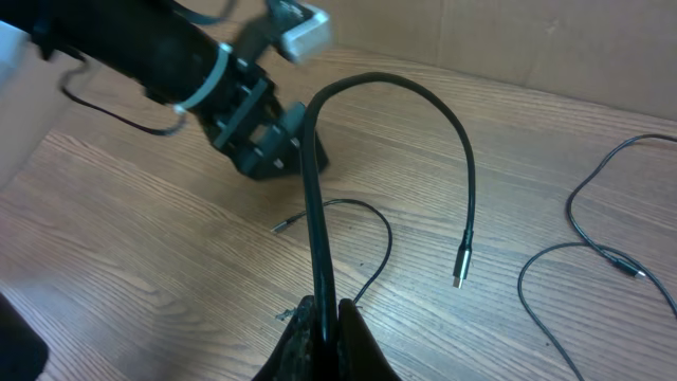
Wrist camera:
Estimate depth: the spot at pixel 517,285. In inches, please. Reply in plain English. Seen from the camera, the spot at pixel 517,285 lies at a depth of 17.5 inches.
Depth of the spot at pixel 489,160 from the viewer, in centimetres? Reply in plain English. From the lens, the spot at pixel 489,160 is about 51.7 centimetres away.
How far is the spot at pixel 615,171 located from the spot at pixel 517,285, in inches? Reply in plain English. The spot at pixel 517,285 lies at a distance from the spot at pixel 615,171 of about 8.4 inches.
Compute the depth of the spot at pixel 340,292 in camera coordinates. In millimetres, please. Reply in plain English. The spot at pixel 340,292 sits 489 millimetres from the camera.
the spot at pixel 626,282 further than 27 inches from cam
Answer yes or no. no
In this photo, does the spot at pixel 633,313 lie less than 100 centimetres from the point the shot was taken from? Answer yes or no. yes
